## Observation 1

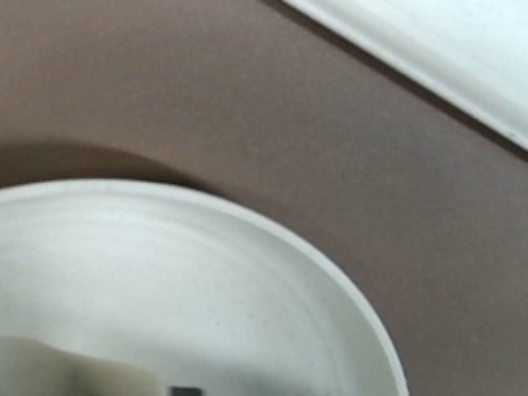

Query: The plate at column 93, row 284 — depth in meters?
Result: 0.20 meters.
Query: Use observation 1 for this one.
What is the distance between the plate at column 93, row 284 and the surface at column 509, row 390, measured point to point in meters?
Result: 0.15 meters.
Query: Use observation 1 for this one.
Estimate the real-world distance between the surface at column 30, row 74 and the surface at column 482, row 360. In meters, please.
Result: 0.17 meters.
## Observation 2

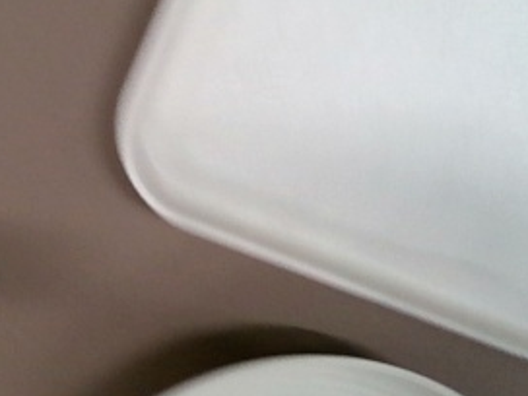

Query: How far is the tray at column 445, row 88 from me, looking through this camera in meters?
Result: 0.28 meters.
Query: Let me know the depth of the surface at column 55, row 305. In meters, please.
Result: 0.26 meters.
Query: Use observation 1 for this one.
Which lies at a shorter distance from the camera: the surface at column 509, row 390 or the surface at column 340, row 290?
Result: The surface at column 340, row 290.
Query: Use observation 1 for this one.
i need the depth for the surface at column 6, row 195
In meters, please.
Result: 0.18 meters.
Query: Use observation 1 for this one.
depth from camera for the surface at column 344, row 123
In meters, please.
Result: 0.21 meters.
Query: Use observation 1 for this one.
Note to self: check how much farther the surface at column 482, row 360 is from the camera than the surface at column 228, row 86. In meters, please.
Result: 0.06 meters.
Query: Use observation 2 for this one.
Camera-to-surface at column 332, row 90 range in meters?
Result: 0.27 meters.
